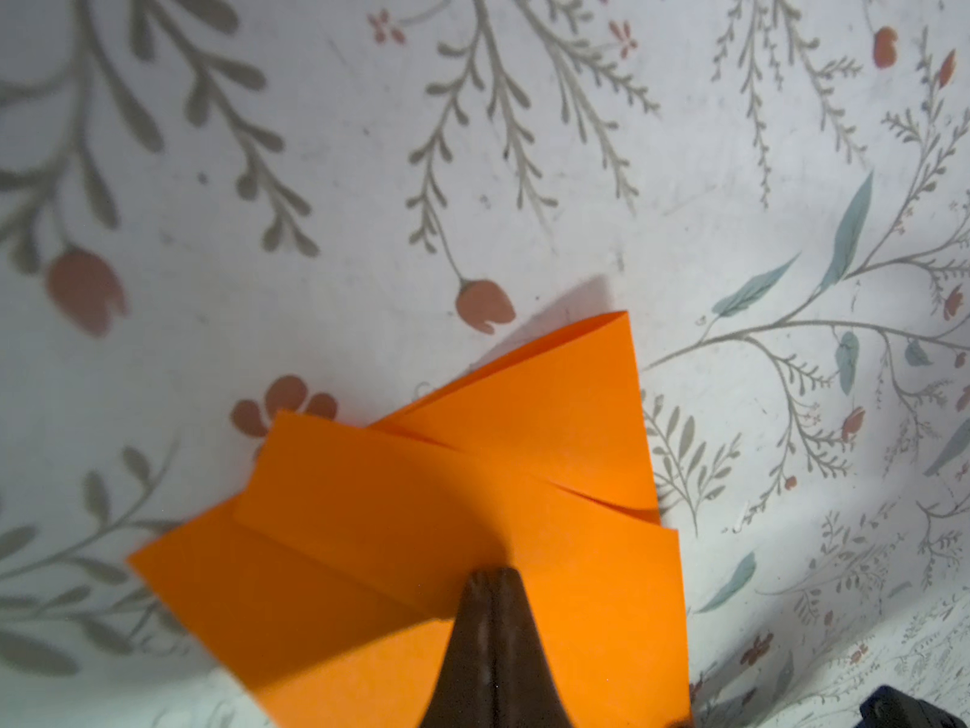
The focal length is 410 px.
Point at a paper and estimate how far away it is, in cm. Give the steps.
Location: (334, 650)
Opposite edges: (185, 624), (656, 517)
Apparent size = sqrt((656 - 185)^2 + (624 - 517)^2) = 483 px
True size ≈ 10.5 cm
Distance = focal length * true size / apparent size = 410 * 10.5 / 483 = 8.9 cm
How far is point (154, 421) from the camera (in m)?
0.062
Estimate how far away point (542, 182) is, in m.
0.074
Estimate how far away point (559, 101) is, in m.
0.070
